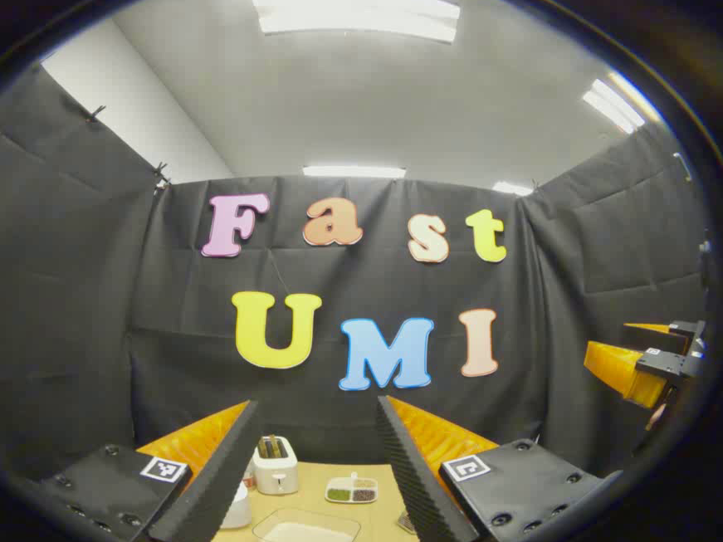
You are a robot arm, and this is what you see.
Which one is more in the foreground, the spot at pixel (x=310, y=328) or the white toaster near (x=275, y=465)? The white toaster near (x=275, y=465).
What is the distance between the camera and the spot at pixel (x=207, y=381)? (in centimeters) About 86.4 centimeters.
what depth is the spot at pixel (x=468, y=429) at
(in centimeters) About 75.7 centimeters.
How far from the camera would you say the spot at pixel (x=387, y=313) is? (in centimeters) About 98.2 centimeters.
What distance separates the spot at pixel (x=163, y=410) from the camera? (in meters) About 0.775 meters.
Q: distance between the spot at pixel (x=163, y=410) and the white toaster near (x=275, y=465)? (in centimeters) About 67.3 centimeters.
